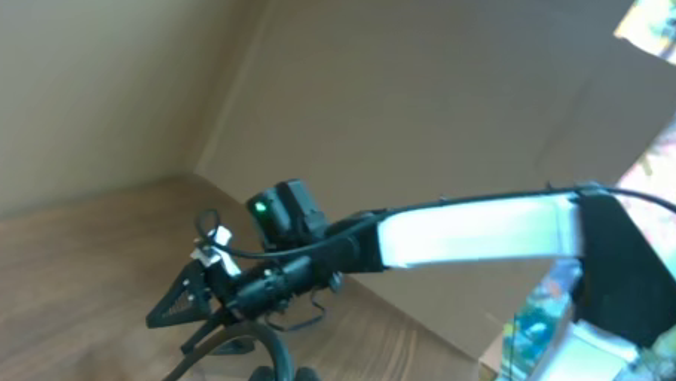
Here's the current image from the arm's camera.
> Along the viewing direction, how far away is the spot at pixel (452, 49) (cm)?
96.3 cm
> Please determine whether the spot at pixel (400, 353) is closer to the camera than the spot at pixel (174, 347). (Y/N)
N
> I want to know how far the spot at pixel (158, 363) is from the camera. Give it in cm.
59.6 cm
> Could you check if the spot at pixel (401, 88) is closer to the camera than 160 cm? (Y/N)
Y
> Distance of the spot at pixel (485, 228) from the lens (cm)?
45.6 cm
